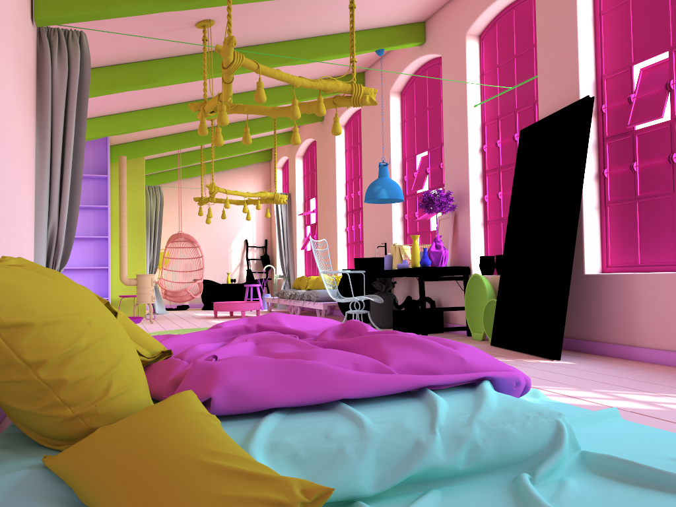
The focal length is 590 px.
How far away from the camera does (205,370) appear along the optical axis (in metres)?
2.03

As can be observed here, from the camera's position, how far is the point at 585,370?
4.28 meters

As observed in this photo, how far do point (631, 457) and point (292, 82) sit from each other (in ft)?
12.8

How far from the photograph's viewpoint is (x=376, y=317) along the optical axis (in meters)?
8.04

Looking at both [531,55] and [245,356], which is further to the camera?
[531,55]

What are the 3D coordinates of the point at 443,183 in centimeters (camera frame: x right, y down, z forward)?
(142, -102, 782)

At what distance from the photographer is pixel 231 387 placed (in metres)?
1.99

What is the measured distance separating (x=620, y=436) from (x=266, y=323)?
5.87 ft

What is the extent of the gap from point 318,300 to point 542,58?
536cm

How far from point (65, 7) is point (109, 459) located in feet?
13.3

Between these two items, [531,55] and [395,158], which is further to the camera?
[395,158]

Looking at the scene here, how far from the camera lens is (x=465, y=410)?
215 centimetres

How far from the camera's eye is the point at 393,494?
6.23 feet

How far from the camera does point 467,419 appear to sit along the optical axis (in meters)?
2.08

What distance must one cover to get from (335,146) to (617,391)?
8.28m

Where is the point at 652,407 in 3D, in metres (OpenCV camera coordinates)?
(1.65, 0.77, 3.07)

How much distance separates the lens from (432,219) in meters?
16.0

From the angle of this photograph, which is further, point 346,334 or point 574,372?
point 574,372

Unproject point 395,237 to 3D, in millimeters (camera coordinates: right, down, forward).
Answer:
(861, -336, 8827)

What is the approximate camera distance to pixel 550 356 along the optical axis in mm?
4816

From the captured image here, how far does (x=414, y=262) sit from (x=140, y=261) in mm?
6367

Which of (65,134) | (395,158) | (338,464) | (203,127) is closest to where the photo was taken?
(338,464)

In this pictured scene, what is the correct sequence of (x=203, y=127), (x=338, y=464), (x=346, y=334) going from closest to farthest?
(x=338, y=464) → (x=346, y=334) → (x=203, y=127)
